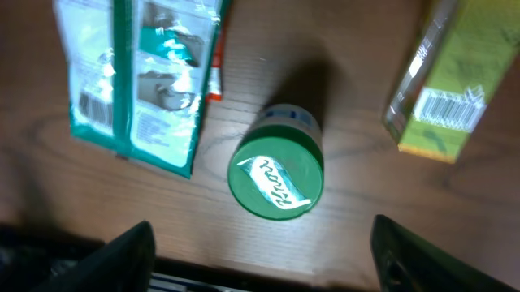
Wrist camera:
**Question:** If I rotate the picture 90 degrees clockwise, is the gripper below or above the barcode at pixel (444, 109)?
A) below
B) above
**Answer:** B

**Question:** To set a cup at the far right of the pair in the image, next to which object should it go, the barcode or the green-capped jar?
A) the barcode
B) the green-capped jar
**Answer:** A

**Question:** Which direction should a lid resting on the package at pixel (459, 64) be shifted in the image to cover the green-capped jar instead, right or left?
A) right
B) left
**Answer:** B

